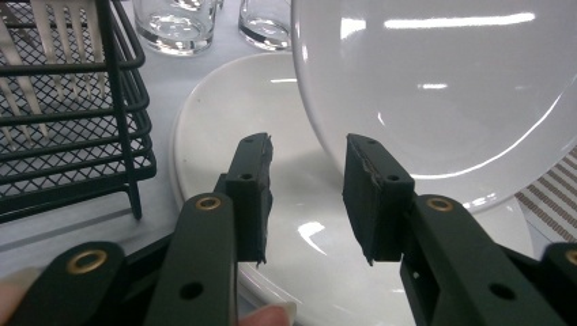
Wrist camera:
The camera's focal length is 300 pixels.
(1) Along the viewing direction, how far away is the spot at x=479, y=170?
Solution: 155 millimeters.
(2) What's the 3D distance the spot at x=387, y=238 to the spot at x=128, y=27?
Solution: 95 millimeters.
(3) At which pixel can you see the raised plate, and how far away, in mm?
Solution: x=436, y=87, 147 millimeters
